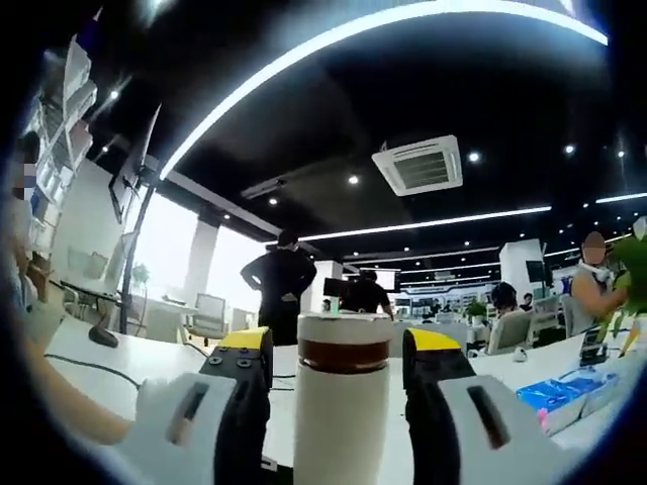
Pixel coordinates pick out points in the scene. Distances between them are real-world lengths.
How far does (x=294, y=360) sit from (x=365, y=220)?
3.877m

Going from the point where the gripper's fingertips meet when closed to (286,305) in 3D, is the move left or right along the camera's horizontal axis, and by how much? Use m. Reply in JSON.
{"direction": "left", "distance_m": 0.434}

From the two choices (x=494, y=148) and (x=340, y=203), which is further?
(x=340, y=203)

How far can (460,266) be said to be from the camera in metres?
5.682

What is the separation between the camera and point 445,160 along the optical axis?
2157 mm

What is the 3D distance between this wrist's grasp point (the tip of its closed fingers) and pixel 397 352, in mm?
1102

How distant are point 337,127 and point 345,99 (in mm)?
426

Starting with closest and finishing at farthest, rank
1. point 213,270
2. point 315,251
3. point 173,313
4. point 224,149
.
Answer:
point 173,313 < point 224,149 < point 213,270 < point 315,251

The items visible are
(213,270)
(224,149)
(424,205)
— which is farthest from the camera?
(213,270)

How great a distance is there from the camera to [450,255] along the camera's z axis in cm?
565.7

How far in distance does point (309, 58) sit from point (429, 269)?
242.69 inches

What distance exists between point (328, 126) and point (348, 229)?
286.9 cm

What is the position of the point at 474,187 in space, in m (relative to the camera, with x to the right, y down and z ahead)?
(2.322, -0.808, 2.926)

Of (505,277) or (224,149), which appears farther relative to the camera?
(505,277)

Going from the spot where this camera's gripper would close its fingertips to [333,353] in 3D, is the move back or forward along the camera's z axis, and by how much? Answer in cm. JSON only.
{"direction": "back", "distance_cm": 2.6}

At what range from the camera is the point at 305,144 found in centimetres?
264.8

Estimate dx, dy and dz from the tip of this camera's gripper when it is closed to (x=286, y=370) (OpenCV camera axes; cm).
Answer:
(-16.5, 37.7, 44.9)

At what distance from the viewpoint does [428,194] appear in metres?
3.347

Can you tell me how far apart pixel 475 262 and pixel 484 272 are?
57.9 cm

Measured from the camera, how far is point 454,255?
18.560ft

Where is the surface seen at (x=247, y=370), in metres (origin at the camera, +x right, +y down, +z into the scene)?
(-0.034, 0.053, 0.067)

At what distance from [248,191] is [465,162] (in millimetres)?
3713

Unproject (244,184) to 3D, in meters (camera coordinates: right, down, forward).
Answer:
(-1.631, -0.936, 3.541)

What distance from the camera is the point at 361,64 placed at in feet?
4.997

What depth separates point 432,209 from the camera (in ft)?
12.284

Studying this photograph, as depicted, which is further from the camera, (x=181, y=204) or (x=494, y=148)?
(x=181, y=204)

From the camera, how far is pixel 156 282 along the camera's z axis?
302.6 centimetres
